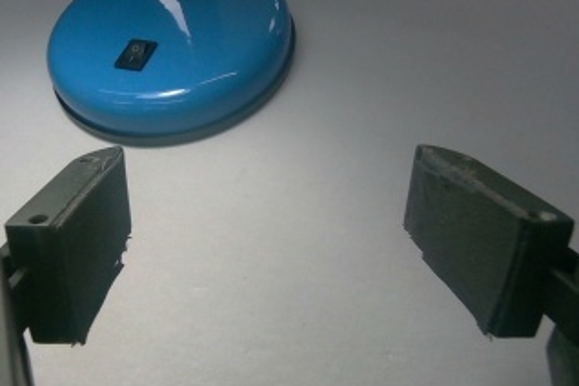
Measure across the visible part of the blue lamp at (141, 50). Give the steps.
Physical size ≈ 13.2 cm
Edge pixels: (48, 50), (292, 50)
Size in pixels = 292 - 48 = 244 px
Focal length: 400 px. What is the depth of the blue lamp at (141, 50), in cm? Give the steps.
Distance from the camera = focal length × physical size / size in pixels = 400 × 13.2 / 244 = 21.6 cm
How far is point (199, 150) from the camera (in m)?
0.194
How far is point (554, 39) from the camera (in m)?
0.213
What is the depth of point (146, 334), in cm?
14.8
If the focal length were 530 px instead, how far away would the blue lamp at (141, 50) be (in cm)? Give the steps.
Distance from the camera = focal length × physical size / size in pixels = 530 × 13.2 / 244 = 28.7 cm
